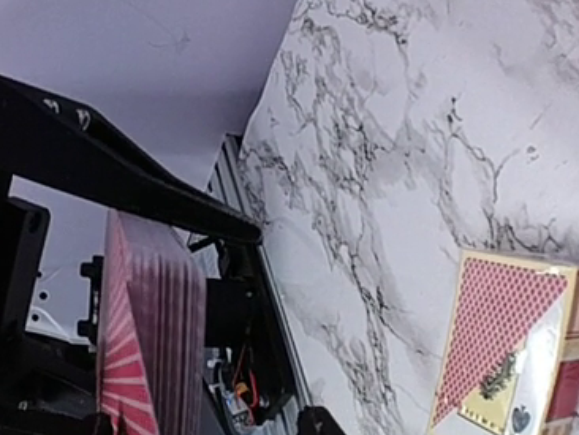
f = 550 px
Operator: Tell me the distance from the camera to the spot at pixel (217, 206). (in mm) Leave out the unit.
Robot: 135
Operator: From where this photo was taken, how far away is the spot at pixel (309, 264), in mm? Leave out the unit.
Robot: 409
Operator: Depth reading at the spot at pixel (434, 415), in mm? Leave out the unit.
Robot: 239
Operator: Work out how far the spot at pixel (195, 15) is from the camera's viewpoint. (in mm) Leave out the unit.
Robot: 507
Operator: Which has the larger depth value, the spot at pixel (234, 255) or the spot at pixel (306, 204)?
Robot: spot at pixel (234, 255)
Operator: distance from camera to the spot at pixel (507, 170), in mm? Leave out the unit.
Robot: 243
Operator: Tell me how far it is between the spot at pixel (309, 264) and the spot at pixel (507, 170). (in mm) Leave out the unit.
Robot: 195
